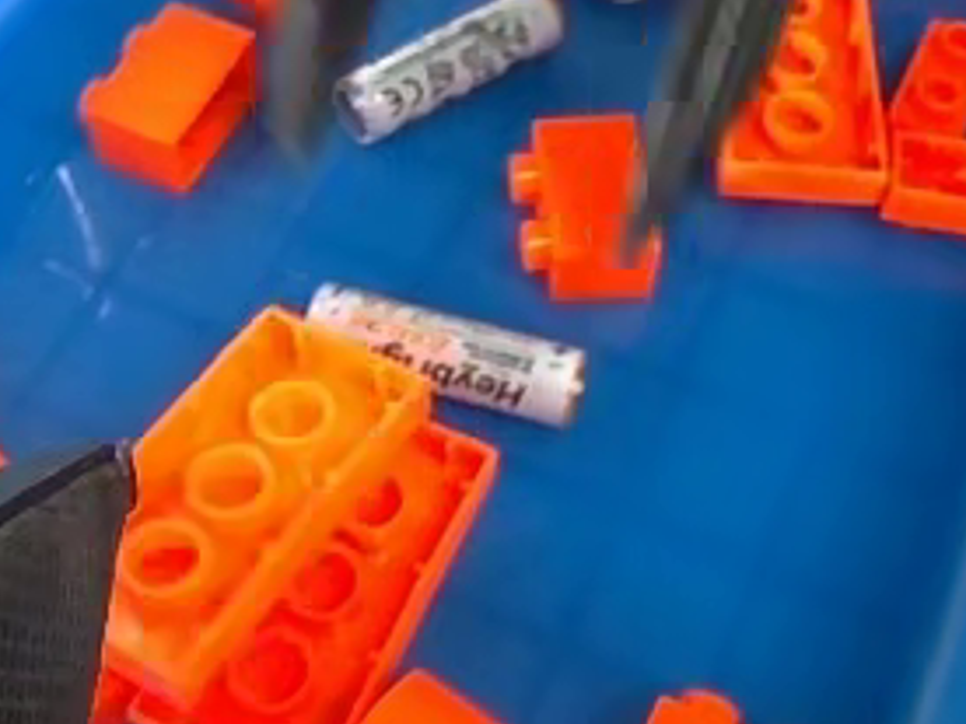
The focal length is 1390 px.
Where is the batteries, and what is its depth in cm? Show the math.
Position in the image: (446, 348)
Endpoints: (310, 319), (584, 393)
Apparent span = √((584 - 310)² + (393 - 319)²) = 284 px
Physical span ≈ 4.7 cm
Depth = focal length · physical span / apparent span = 1390 · 4.7 / 284 = 23.0 cm
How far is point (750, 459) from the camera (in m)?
0.229
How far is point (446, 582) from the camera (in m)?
0.215
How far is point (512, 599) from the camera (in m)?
0.214
